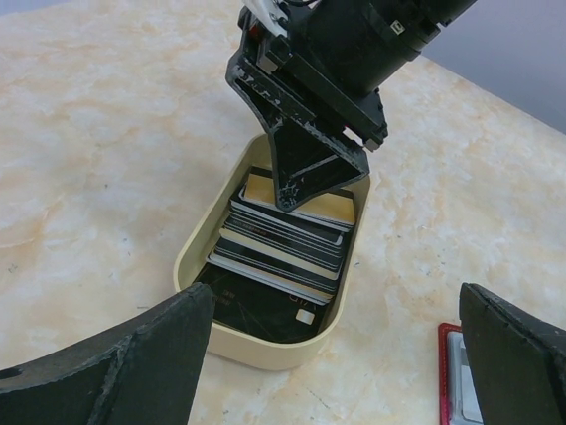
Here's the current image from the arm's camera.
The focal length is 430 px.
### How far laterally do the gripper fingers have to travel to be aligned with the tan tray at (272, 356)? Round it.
0.04 meters left

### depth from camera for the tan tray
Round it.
about 0.25 meters

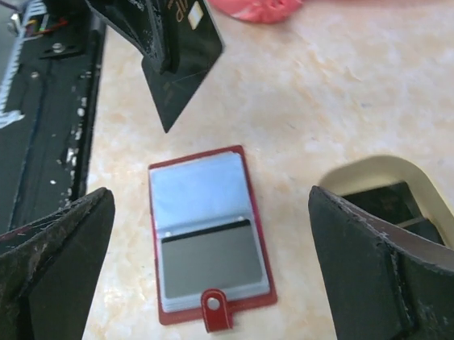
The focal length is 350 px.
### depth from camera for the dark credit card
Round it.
about 0.17 meters

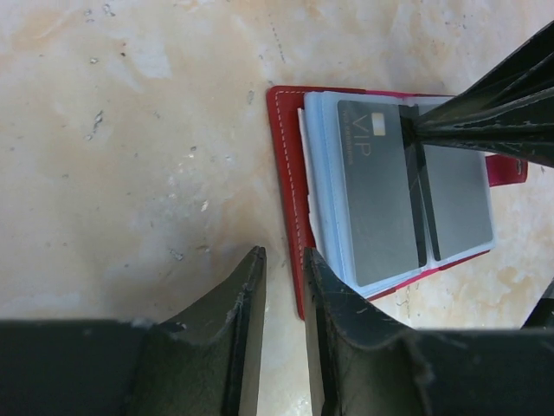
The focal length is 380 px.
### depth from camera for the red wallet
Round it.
about 0.24 meters

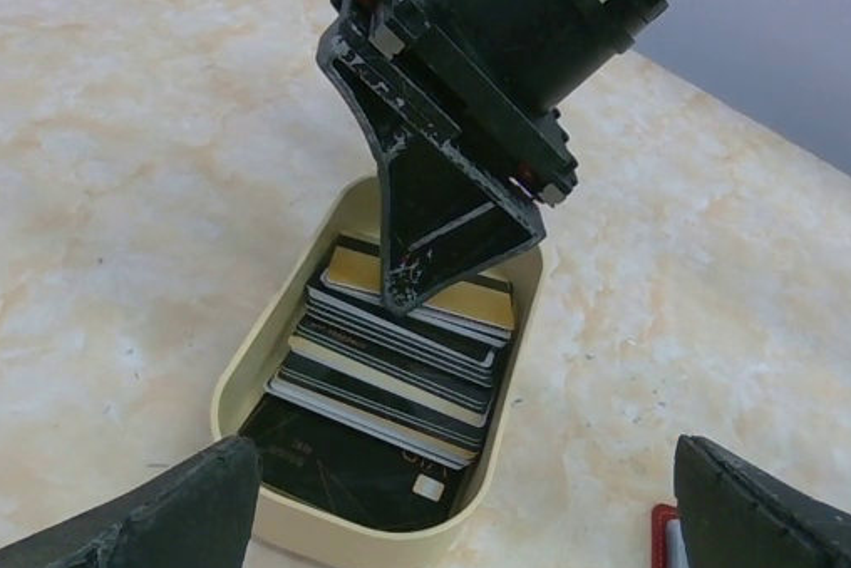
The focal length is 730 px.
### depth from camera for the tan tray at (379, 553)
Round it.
about 0.25 meters

